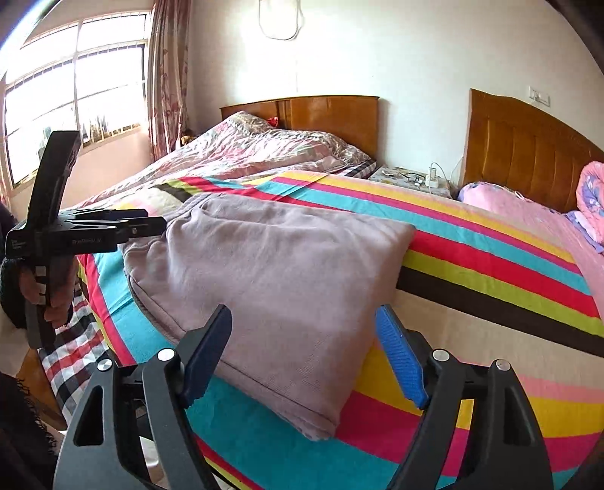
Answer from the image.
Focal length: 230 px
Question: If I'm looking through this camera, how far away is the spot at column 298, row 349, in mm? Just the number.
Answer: 152

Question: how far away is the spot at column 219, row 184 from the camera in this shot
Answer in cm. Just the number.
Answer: 62.3

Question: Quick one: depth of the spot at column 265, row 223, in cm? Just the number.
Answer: 29.3

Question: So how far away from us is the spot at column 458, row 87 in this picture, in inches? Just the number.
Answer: 38.0

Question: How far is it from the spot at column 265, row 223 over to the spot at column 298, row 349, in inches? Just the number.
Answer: 7.1

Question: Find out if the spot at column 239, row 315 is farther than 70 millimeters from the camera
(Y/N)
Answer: Y.

